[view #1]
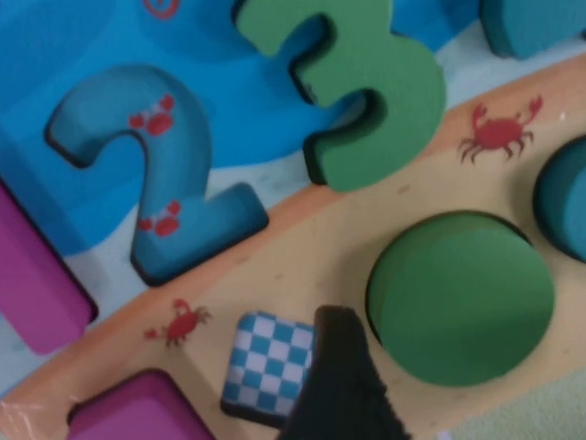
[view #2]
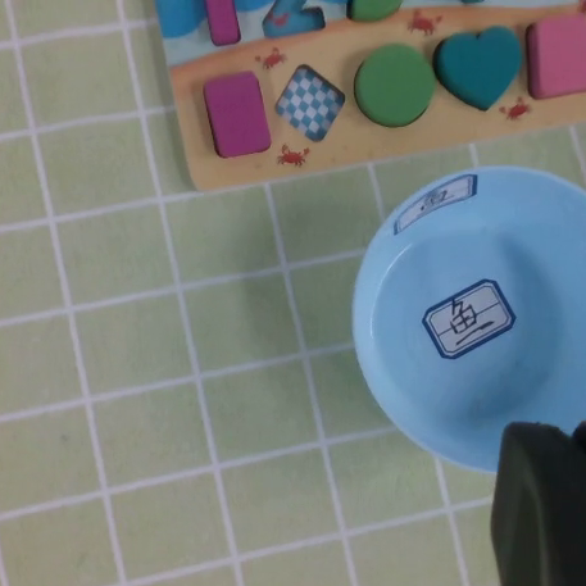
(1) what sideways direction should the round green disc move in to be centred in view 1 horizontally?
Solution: Left.
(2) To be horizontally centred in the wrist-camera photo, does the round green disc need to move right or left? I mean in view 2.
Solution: Left.
